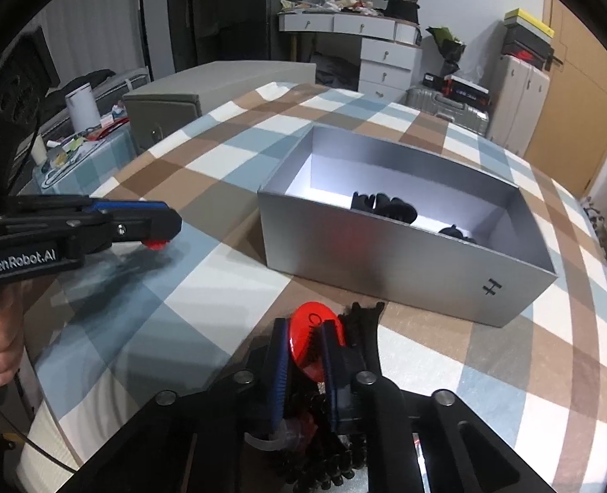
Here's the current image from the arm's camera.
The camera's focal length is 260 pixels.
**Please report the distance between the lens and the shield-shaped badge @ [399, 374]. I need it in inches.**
There isn't a shield-shaped badge in this view.

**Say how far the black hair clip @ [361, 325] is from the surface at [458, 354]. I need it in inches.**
2.8 inches

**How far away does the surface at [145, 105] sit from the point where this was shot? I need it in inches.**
18.1 inches

